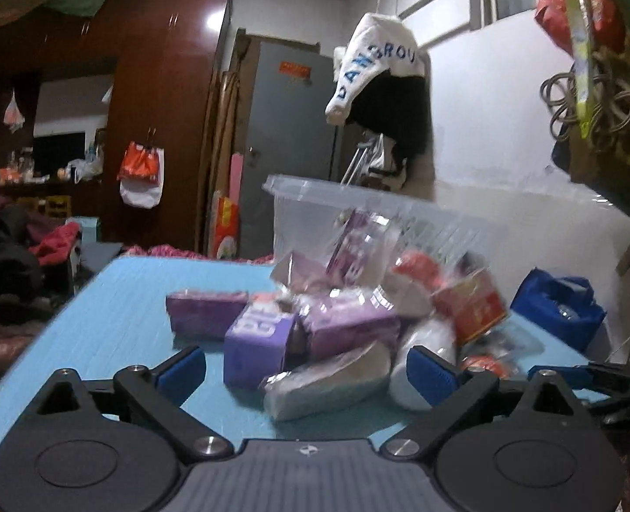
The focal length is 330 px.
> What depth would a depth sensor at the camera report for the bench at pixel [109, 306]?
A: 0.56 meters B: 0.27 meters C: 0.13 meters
B
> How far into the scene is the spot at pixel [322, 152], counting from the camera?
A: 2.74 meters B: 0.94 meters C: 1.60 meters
A
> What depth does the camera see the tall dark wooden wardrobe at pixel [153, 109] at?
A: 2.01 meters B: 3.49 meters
A
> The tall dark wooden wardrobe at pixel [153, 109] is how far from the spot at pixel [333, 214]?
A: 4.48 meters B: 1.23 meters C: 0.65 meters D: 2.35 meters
D
